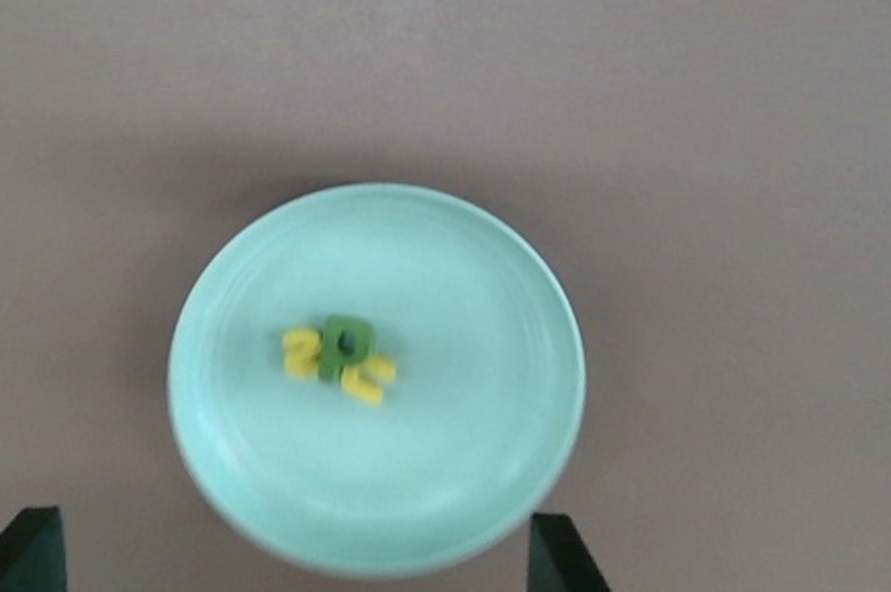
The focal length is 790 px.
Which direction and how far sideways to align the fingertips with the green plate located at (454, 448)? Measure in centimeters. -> Right by 6.4 centimeters.
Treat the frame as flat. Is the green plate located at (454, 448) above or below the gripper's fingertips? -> Above.
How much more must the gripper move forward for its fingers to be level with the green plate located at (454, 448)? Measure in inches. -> About 9.4 inches.
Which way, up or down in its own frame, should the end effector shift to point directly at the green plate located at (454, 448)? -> Down.
